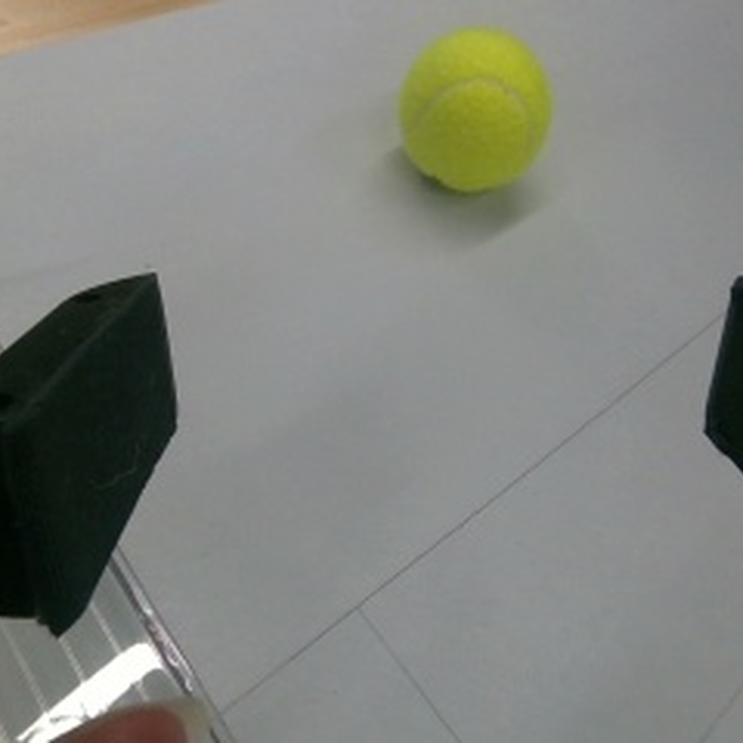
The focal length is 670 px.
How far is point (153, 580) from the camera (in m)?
0.193
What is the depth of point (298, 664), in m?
0.187
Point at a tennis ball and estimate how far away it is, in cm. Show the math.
Position in the image: (475, 97)
Edges: (400, 109), (549, 109)
Span in pixels = 549 - 400 = 149 px
Actual span ≈ 6.1 cm
Distance from the camera = focal length × actual span / span in pixels = 670 × 6.1 / 149 = 27.4 cm
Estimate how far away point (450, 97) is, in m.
0.264
